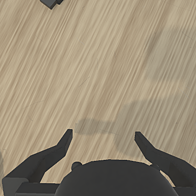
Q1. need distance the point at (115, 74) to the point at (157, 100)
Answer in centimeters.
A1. 5.8

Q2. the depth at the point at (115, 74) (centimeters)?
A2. 13.3

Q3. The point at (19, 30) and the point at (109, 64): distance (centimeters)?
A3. 11.7

